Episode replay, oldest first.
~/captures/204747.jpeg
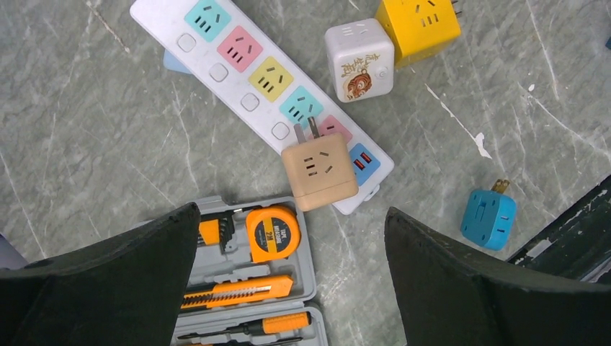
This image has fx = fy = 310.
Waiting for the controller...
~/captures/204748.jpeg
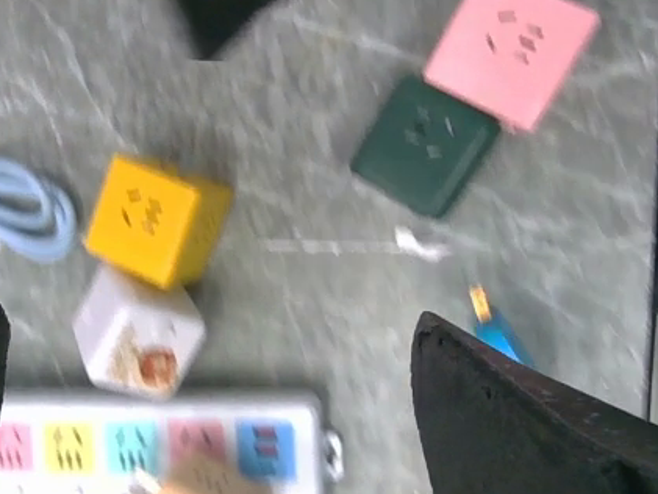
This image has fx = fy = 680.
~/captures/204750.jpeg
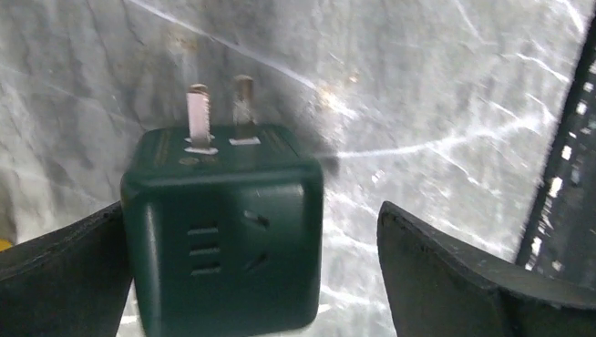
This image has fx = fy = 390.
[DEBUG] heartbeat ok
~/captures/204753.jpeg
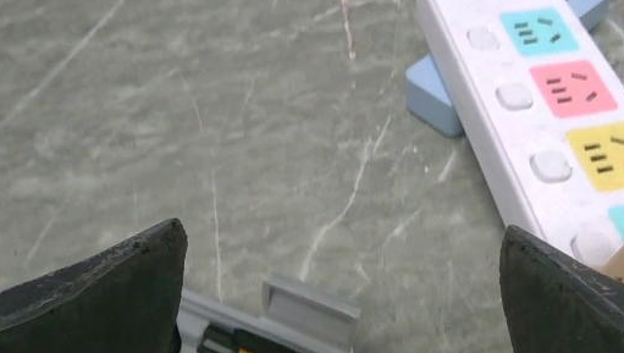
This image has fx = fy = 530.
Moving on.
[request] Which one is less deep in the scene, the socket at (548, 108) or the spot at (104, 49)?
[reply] It's the socket at (548, 108).
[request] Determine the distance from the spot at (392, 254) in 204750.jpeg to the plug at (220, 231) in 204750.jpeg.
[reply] 0.058m or so.
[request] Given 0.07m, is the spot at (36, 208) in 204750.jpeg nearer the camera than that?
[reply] No.
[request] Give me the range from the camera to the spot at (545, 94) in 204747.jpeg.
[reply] Around 0.346m.
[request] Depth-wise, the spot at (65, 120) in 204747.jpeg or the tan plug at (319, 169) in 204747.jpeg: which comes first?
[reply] I'd say the tan plug at (319, 169) in 204747.jpeg.
